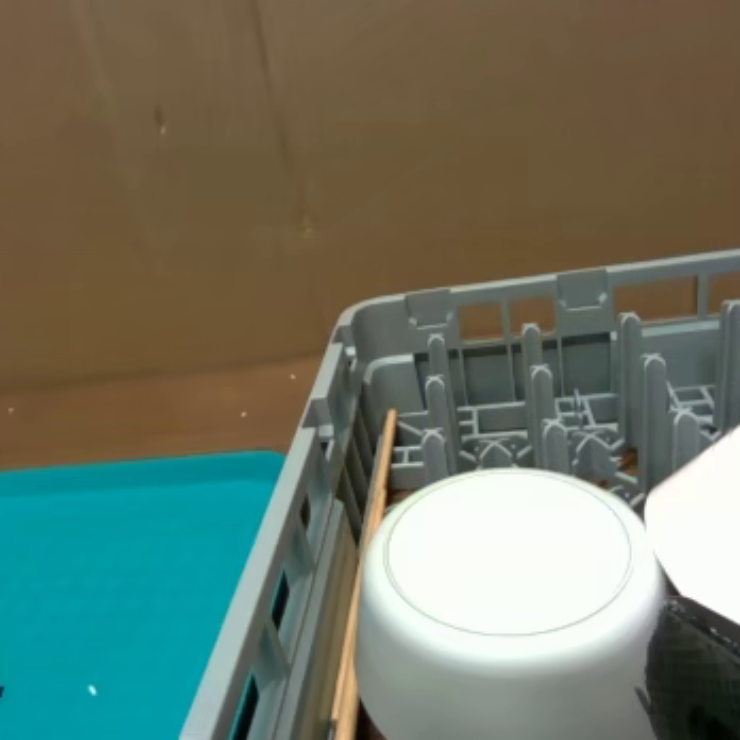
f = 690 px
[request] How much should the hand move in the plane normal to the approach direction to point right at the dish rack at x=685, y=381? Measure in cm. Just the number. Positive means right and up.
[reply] +23, -11
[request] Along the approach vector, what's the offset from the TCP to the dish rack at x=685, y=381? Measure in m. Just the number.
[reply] 0.32
